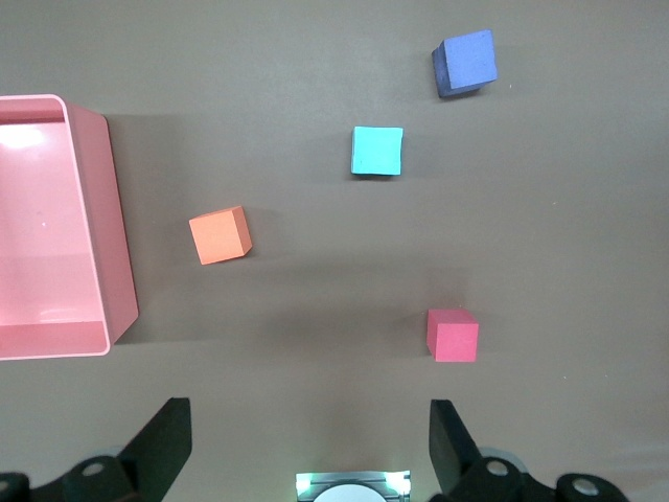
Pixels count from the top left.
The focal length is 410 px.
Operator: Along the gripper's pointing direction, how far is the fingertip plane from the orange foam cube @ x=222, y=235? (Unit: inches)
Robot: 14.9
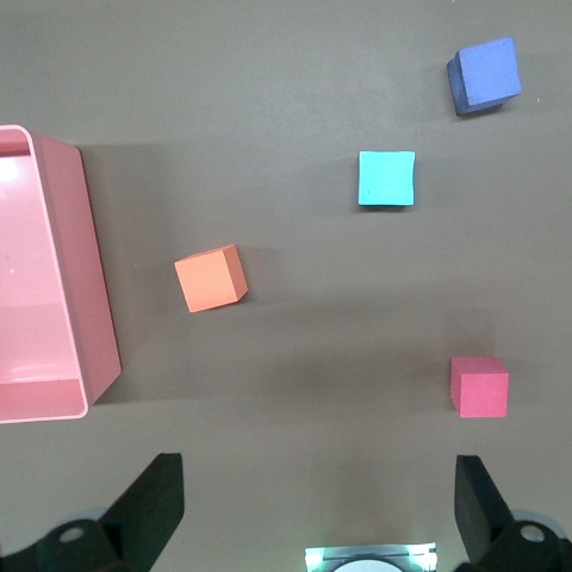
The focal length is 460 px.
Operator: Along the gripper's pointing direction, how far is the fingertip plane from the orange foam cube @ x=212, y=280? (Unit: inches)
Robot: 14.9
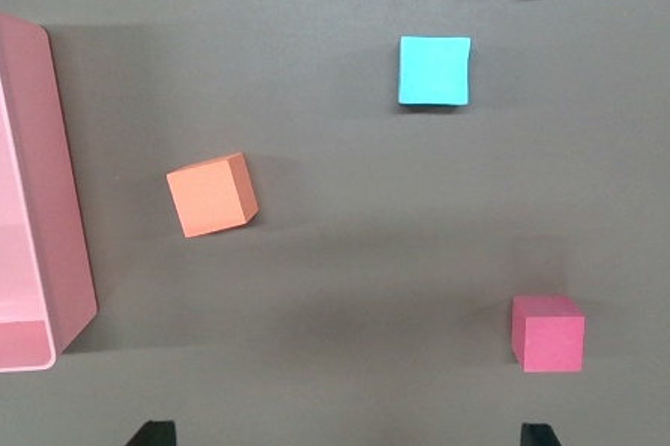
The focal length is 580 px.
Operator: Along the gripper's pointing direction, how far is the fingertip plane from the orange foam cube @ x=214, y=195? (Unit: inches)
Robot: 15.0
